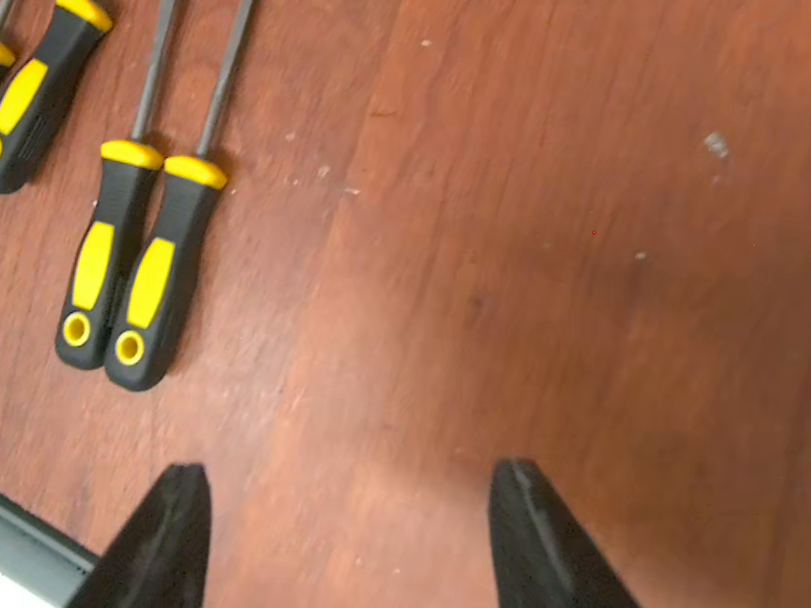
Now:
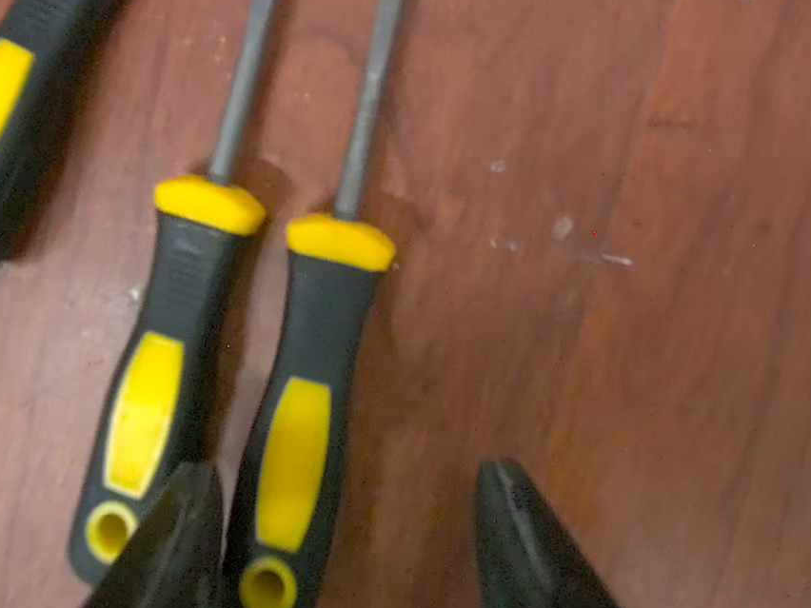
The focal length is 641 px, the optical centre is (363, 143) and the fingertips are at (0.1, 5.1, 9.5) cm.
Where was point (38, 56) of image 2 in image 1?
[50, 69]
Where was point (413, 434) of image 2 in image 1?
[237, 288]
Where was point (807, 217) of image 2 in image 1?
[454, 168]
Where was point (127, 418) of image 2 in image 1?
[84, 266]
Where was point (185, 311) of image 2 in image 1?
[116, 210]
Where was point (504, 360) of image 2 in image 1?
[288, 246]
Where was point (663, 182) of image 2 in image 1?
[378, 147]
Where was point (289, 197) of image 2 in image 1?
[176, 150]
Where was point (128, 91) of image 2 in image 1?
[101, 91]
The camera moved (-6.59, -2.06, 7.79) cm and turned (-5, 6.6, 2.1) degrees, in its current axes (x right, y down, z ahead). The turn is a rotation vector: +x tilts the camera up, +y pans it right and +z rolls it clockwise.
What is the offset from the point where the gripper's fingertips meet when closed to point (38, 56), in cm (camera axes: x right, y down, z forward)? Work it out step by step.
Match in image 1: (50, 69)
Lens distortion: small
Corrected for the turn = (50, 69) rotated by (5, -6.6, -2.1) degrees = (-57, 18)
Parallax in x = -57 - 38 = -95 px
Pixels from centre = -57 - 363 = -420 px
Depth = (focal length * move right - pixels from centre * move ahead) / parallax = (641 * (-6.59) - (-420) * 7.79) / (-95) = (-4224.19 - (-3271.8)) / (-95) = -952.39 / (-95) = 10.0 cm
Right of the camera = (x - centre x) * depth / focal length = (38 - 363) * 10.0 / 641 = -5.1 cm
Down from the camera = (y - centre y) * depth / focal length = (56 - 143) * 10.0 / 641 = -1.4 cm
Offset = (right, down, depth) - fingertips = (-5.1, -1.4, 10.0) - (0.1, 5.1, 9.5) = (-5.2, -6.5, 0.5) cm
Would closing now pinch that exact spot? no
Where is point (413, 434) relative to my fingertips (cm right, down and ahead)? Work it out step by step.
Match in image 1: (237, 288)
Lens distortion: small
Corrected for the turn = (237, 288) rotated by (5, -6.6, -2.1) degrees = (165, 239)
Parallax in x = 165 - 413 = -248 px
Pixels from centre = 165 - 363 = -198 px
Depth = (focal length * move right - pixels from centre * move ahead) / parallax = (641 * (-6.59) - (-198) * 7.79) / (-248) = (-4224.19 - (-1542.42)) / (-248) = -2681.77 / (-248) = 10.8 cm
Right of the camera ~ 0.8 cm
Down from the camera ~ 4.6 cm
Offset = (right, down, depth) - fingertips = (0.8, 4.6, 10.8) - (0.1, 5.1, 9.5) = (0.7, -0.5, 1.3) cm
Would closing now pinch that exact spot? maybe
